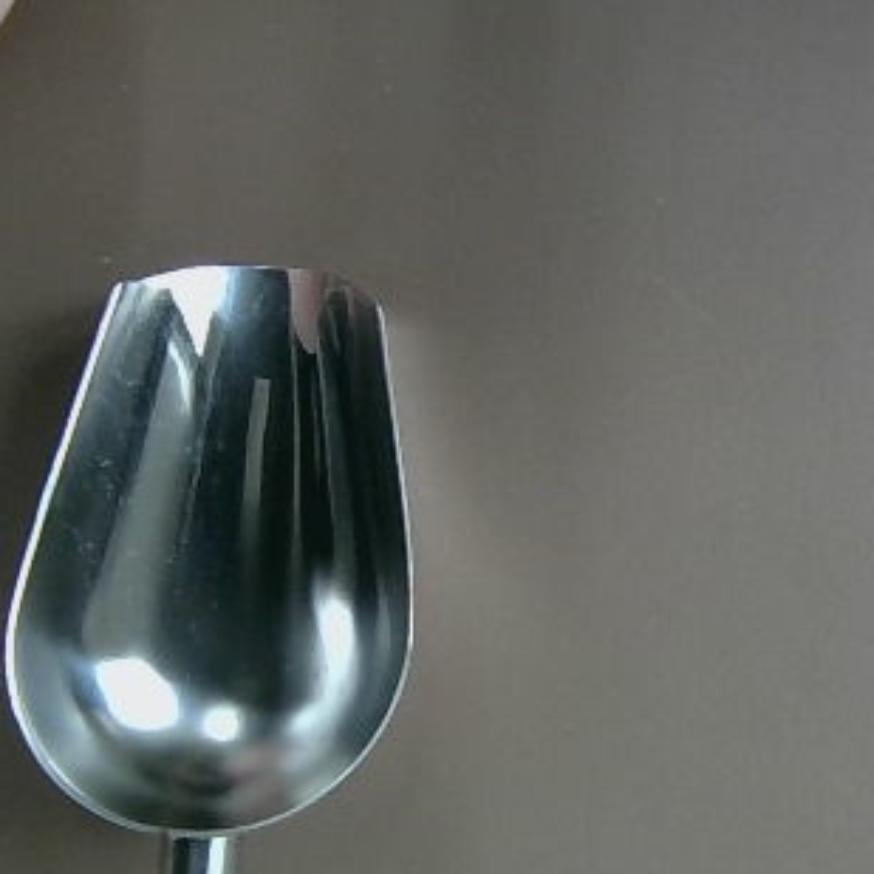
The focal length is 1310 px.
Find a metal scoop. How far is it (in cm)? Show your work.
Position in the image: (219, 569)
Opposite edges: (2, 675), (340, 780)
Apparent span = sqrt((340 - 2)**2 + (780 - 675)**2) = 354 px
Real span ~ 8.6 cm
Distance from the camera = focal length * real span / apparent span = 1310 * 8.6 / 354 = 31.8 cm
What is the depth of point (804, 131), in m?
0.36
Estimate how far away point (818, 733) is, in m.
0.36
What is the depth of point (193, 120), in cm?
35.8
